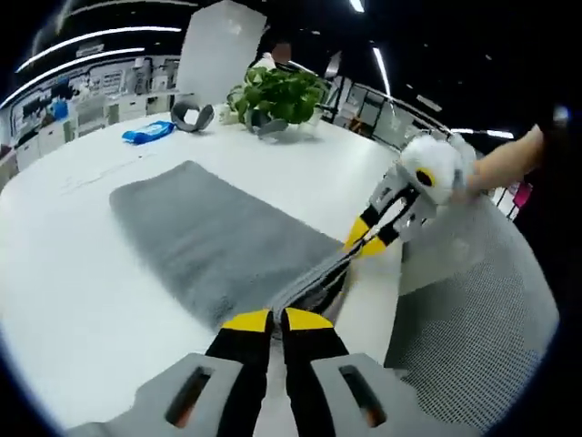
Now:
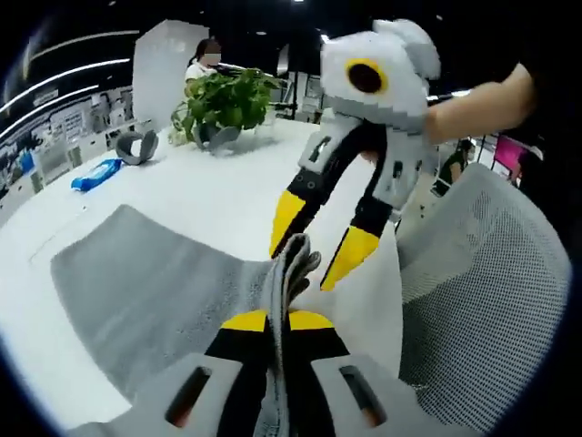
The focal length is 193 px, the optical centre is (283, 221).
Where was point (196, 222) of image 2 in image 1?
[251, 188]
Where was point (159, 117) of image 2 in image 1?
[203, 93]
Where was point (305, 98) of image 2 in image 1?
[345, 104]
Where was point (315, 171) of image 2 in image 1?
moved
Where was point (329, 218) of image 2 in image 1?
[353, 210]
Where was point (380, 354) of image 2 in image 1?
[376, 311]
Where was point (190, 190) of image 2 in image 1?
[244, 164]
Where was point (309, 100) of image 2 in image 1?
[349, 106]
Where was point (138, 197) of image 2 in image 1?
[195, 158]
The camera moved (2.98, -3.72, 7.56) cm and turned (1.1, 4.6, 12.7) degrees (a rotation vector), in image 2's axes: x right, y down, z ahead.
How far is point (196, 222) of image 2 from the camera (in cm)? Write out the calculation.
In image 1: (251, 188)
Lens distortion: too large to triangulate
Estimated depth: about 26.2 cm
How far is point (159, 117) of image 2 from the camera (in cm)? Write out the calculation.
In image 1: (203, 93)
Lens distortion: too large to triangulate
Estimated depth: about 233.8 cm
